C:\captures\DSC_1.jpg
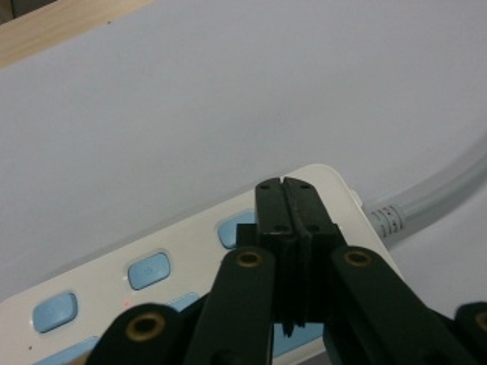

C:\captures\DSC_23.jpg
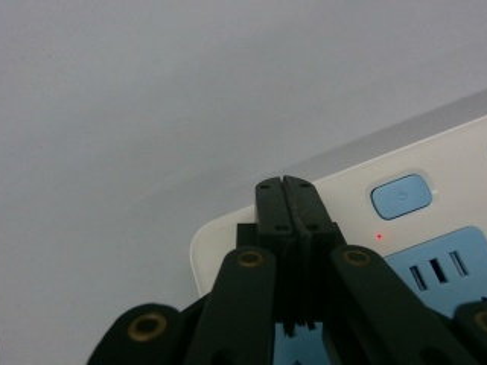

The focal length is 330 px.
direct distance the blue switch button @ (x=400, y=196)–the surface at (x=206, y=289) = 0.071 metres
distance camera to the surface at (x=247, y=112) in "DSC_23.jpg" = 0.158 metres
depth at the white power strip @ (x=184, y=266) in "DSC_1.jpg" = 0.139 metres
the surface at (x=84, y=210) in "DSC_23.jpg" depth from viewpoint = 0.162 metres
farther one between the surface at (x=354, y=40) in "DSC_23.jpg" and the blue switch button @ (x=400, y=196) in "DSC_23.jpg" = the surface at (x=354, y=40) in "DSC_23.jpg"
